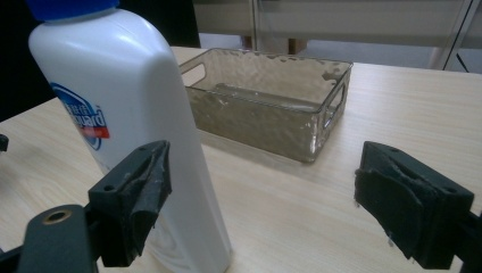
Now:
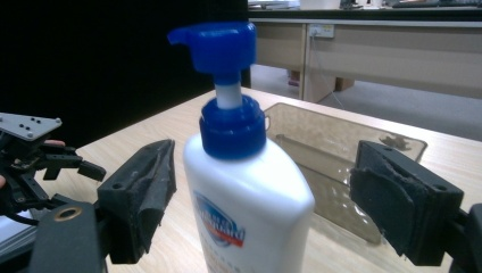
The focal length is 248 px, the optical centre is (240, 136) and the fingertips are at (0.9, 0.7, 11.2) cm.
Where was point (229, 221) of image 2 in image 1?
[83, 103]
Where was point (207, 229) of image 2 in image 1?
[80, 133]
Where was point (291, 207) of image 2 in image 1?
[136, 58]
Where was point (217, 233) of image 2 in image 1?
[87, 132]
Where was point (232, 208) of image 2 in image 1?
[77, 80]
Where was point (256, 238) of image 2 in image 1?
[114, 114]
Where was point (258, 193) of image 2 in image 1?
[95, 51]
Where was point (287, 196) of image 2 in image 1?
[129, 47]
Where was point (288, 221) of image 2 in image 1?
[135, 78]
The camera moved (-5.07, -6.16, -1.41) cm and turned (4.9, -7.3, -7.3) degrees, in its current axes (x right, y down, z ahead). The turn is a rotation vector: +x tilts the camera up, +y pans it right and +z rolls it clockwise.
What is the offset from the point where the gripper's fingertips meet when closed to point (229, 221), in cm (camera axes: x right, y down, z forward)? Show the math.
In image 1: (83, 103)
Lens distortion: small
With the camera's turn undone = (83, 103) rotated by (-4.9, 7.3, 7.3) degrees = (129, 110)
Disparity in y = 110 − 221 = -111 px
Pixels from centre = 110 − 136 = -26 px
Depth = (focal length × move down − pixels from centre × move ahead) / disparity = (248 × (-6.16) − (-26) × (-1.41)) / (-111) = (-1527.68 − 36.66) / (-111) = -1564.34 / (-111) = 14.1 cm
Right of the camera = (x − centre x) × depth / focal length = (229 − 240) × 14.1 / 248 = -0.6 cm
Down from the camera = (y − centre y) × depth / focal length = (221 − 136) × 14.1 / 248 = 4.8 cm
From the fingertips = (right, down, depth) − fingertips = (-0.6, 4.8, 14.1) − (0.9, 0.7, 11.2) = (-1.5, 4.1, 2.9) cm
Would closing now pinch that exact spot? no
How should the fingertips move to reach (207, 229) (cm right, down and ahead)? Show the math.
In image 1: (80, 133)
Lens distortion: small
With the camera's turn undone = (80, 133) rotated by (-4.9, 7.3, 7.3) degrees = (122, 137)
Disparity in y = 137 − 229 = -92 px
Pixels from centre = 137 − 136 = 1 px
Depth = (focal length × move down − pixels from centre × move ahead) / disparity = (248 × (-6.16) − 1 × (-1.41)) / (-92) = (-1527.68 − (-1.41)) / (-92) = -1526.27 / (-92) = 16.6 cm
Right of the camera = (x − centre x) × depth / focal length = (207 − 240) × 16.6 / 248 = -2.2 cm
Down from the camera = (y − centre y) × depth / focal length = (229 − 136) × 16.6 / 248 = 6.2 cm
From the fingertips = (right, down, depth) − fingertips = (-2.2, 6.2, 16.6) − (0.9, 0.7, 11.2) = (-3.1, 5.5, 5.4) cm
Would closing now pinch that exact spot? no
